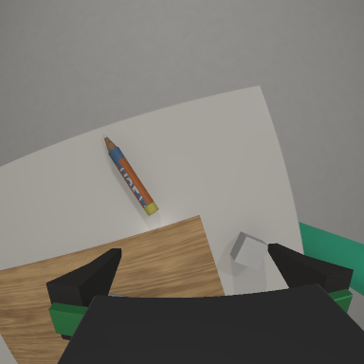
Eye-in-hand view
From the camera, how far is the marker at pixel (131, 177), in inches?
11.4in or so.
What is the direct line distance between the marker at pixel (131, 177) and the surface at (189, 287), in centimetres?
Close to 16.1cm.
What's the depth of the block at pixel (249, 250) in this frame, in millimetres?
The camera is 268mm from the block at pixel (249, 250).
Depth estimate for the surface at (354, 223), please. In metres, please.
The camera is 1.199m from the surface at (354, 223).
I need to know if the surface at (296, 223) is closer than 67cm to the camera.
yes
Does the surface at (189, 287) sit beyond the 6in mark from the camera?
yes
